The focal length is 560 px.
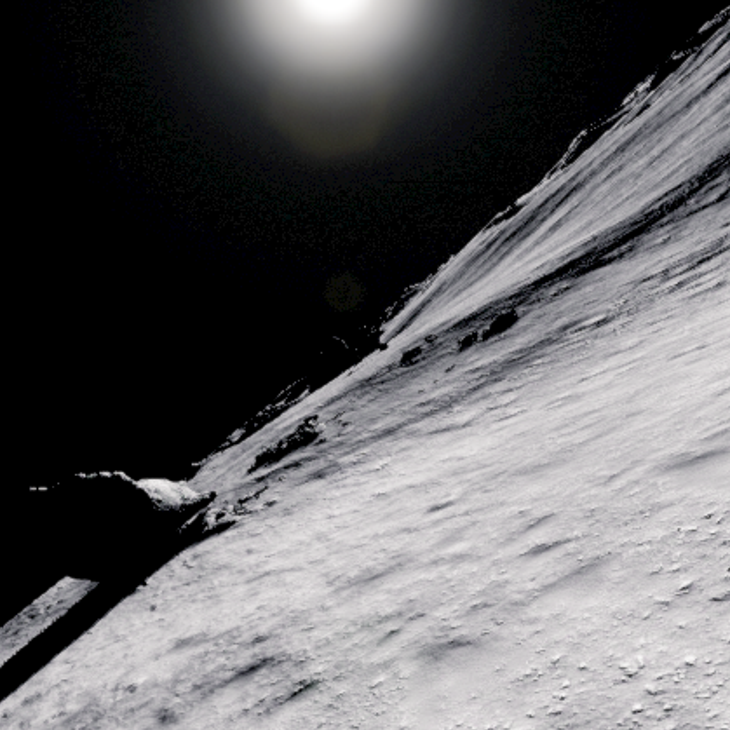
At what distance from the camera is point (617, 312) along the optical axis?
25.9m

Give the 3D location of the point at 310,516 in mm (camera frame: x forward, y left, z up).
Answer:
(19084, 1899, -5280)

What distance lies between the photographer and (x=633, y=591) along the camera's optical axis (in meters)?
5.45

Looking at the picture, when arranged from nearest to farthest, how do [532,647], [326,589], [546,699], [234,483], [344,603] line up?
[546,699] → [532,647] → [344,603] → [326,589] → [234,483]

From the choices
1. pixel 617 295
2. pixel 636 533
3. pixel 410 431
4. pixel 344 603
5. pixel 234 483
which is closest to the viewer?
pixel 636 533

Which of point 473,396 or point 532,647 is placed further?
point 473,396

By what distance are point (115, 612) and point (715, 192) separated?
38.2m

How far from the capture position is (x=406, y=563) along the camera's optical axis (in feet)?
33.5

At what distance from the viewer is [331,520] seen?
1715cm

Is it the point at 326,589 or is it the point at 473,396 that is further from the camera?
the point at 473,396

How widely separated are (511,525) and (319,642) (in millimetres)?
3607

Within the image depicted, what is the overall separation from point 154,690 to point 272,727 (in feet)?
17.2

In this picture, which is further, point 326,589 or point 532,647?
point 326,589

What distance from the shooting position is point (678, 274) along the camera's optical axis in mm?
25776

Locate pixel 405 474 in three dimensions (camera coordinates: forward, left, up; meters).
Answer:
(18.16, -1.27, -3.63)

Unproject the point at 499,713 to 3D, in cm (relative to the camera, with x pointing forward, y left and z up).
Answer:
(479, -115, -302)

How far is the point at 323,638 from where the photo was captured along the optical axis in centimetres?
881

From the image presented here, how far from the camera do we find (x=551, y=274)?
4272cm

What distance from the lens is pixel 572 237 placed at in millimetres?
53805

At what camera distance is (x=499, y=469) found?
42.9 feet

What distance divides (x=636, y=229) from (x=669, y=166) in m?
17.3

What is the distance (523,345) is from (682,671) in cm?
2703

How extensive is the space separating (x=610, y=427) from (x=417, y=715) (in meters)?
8.01
